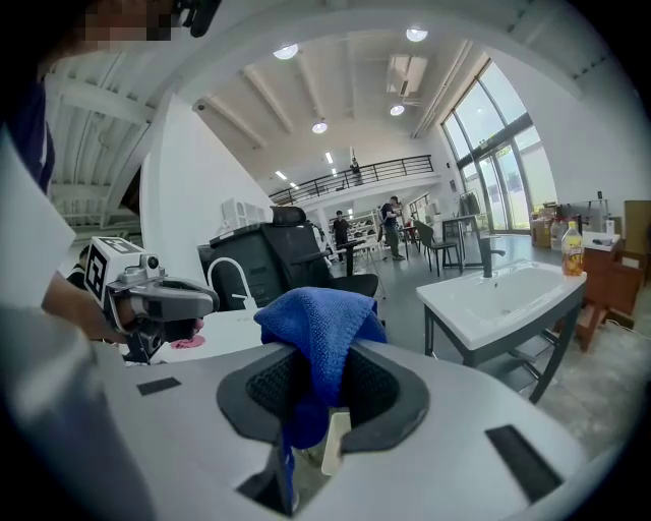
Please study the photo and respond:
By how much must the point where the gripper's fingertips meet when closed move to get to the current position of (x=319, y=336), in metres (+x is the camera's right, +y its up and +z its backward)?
(0.003, 0.012, 0.027)

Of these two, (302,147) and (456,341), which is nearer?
(456,341)

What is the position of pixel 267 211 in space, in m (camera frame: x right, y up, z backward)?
(-1.383, 1.178, -3.336)

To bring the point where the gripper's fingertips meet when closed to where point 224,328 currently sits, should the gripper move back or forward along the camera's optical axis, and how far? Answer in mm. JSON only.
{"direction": "forward", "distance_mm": 607}

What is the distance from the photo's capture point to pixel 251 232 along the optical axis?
100.9cm

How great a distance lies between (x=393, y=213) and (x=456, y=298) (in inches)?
119.81

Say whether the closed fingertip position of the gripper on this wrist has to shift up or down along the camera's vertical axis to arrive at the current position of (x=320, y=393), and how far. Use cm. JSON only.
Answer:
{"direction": "down", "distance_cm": 2.6}

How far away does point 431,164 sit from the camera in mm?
4916

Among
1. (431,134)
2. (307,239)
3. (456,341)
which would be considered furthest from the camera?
(431,134)

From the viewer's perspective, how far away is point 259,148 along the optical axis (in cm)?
518.8

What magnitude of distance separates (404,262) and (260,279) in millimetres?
2909

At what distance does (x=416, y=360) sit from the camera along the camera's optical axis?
2.54 inches

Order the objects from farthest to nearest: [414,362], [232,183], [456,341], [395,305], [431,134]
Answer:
[431,134]
[232,183]
[395,305]
[456,341]
[414,362]

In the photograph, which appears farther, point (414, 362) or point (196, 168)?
point (196, 168)

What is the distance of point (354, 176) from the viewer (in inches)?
222.46

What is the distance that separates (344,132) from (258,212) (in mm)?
5022

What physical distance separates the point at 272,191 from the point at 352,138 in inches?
155.17

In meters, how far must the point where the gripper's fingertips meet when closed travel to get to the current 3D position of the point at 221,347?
0.711

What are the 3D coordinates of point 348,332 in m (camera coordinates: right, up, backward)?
(0.013, -0.043, -0.088)

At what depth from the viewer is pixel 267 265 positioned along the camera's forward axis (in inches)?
41.03

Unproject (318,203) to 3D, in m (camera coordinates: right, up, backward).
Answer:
(-0.322, 2.403, -6.024)

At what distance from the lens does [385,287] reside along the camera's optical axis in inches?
79.18

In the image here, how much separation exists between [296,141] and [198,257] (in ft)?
20.974

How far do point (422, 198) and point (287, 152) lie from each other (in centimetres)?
583.9

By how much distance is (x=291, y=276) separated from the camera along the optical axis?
3.267ft

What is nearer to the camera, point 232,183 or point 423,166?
point 232,183

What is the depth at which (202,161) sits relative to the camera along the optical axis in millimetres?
1749
